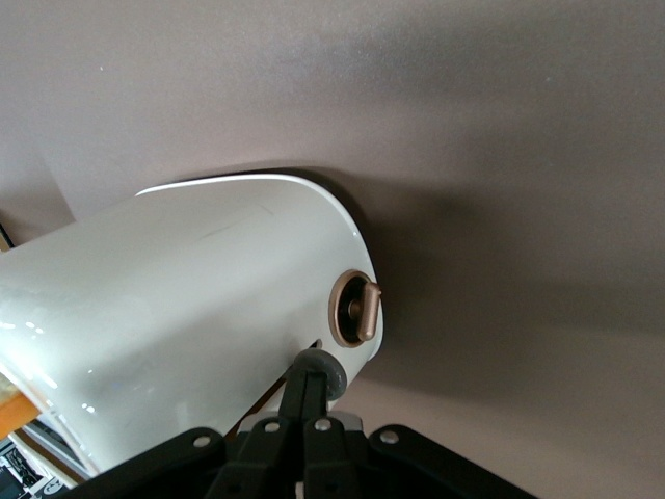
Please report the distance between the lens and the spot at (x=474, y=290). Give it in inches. 8 in
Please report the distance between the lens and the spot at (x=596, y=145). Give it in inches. 6 in
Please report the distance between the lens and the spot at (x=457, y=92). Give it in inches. 7 in
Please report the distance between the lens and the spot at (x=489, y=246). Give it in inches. 8 in
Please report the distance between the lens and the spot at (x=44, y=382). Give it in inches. 5 in
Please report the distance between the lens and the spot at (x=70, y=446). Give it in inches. 5 in
